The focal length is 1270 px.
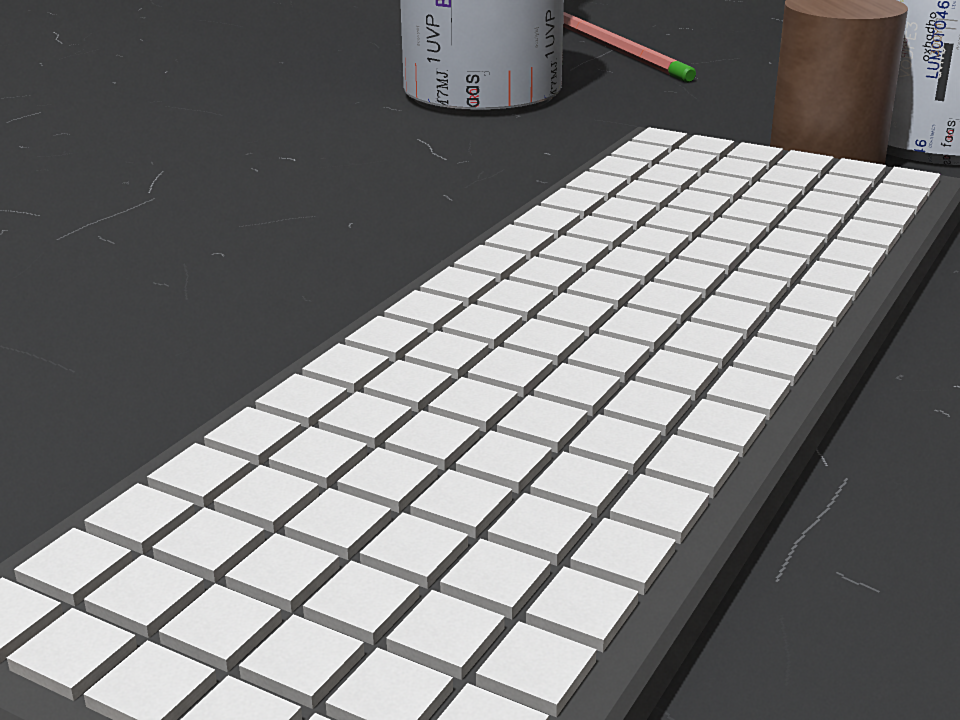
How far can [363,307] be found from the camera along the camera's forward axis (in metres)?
0.395

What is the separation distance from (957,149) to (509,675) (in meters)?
0.355

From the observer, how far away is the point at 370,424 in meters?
0.300

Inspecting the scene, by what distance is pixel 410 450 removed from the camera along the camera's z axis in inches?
11.43

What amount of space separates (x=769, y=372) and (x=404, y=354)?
0.311ft

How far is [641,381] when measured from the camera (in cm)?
32.0

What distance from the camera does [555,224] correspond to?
0.409 metres

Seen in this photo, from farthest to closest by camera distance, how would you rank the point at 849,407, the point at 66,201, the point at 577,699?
the point at 66,201 > the point at 849,407 > the point at 577,699

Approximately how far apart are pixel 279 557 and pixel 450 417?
66 mm

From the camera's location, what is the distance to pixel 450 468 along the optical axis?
288 millimetres

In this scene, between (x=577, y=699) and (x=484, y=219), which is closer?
(x=577, y=699)

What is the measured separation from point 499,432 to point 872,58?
0.249 metres

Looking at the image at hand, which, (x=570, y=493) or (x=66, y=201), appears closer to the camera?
(x=570, y=493)

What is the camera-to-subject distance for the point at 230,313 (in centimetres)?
39.2

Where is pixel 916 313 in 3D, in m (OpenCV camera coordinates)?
(0.134, -0.014, 0.388)

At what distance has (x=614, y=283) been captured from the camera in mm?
369

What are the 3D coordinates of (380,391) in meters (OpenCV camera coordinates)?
(-0.025, 0.008, 0.314)

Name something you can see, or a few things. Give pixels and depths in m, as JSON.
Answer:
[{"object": "keyboard", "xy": [494, 461], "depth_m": 0.285}, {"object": "pencil", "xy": [630, 48], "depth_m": 0.646}]
